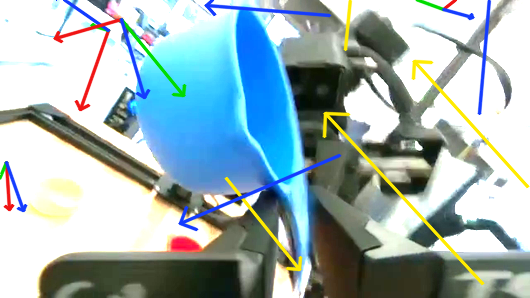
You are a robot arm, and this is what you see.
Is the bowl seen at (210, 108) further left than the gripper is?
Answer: Yes.
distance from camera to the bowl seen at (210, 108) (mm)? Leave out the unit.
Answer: 84
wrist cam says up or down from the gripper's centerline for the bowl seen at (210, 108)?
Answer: up
